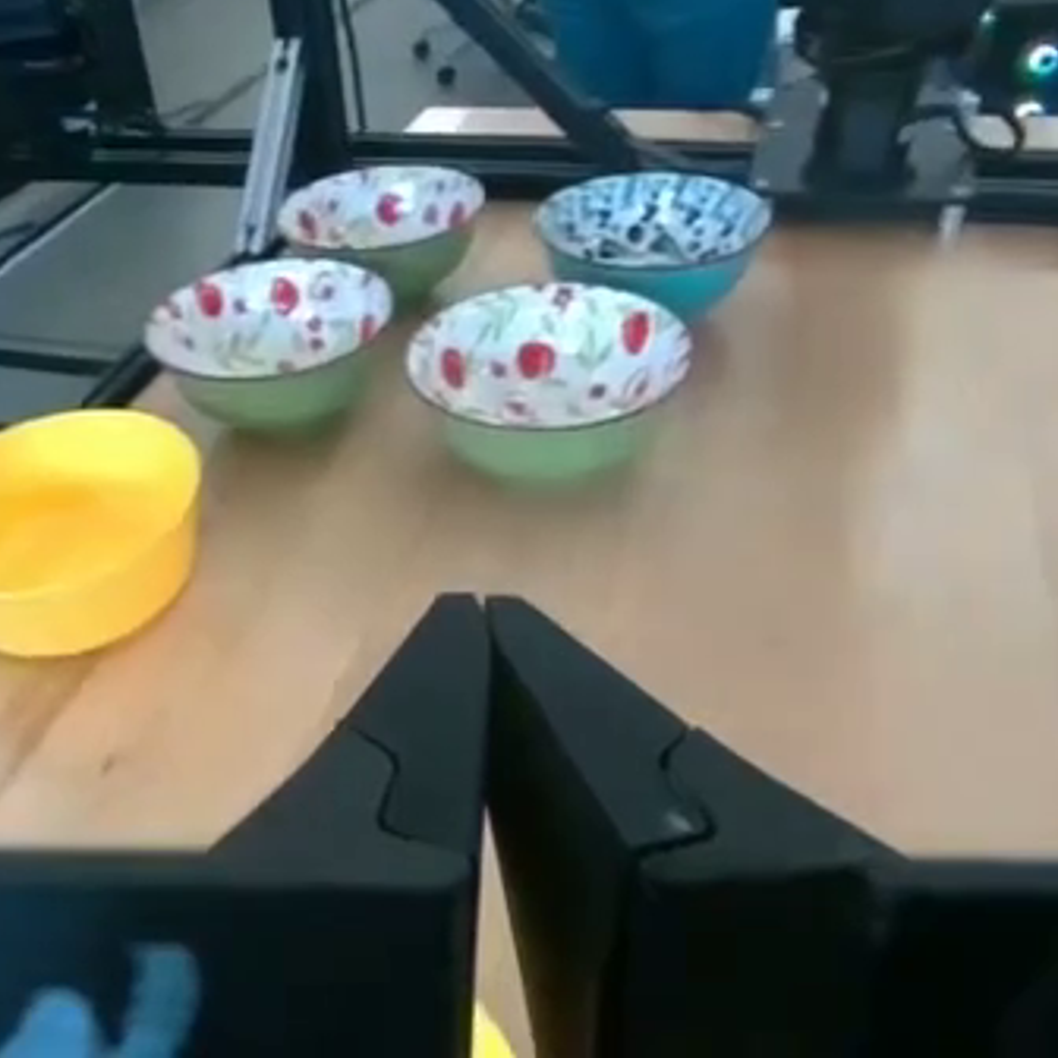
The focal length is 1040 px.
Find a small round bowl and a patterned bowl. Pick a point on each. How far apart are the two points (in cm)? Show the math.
Small round bowl: pixel (549, 363), depth ~ 50.1 cm
Patterned bowl: pixel (262, 335), depth ~ 55.1 cm
Offset in the image plane ~ 14.5 cm
Depth offset = 55.1 - 50.1 = 5.0 cm
Distance = sqrt(offset in the image plane**2 + depth offset**2) = sqrt(14.5**2 + 5.0**2) = 15.3 cm
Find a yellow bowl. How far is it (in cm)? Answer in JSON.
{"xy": [45, 533], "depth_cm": 45.2}
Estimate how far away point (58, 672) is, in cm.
39.0
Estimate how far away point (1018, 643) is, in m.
0.356
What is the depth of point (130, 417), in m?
0.449
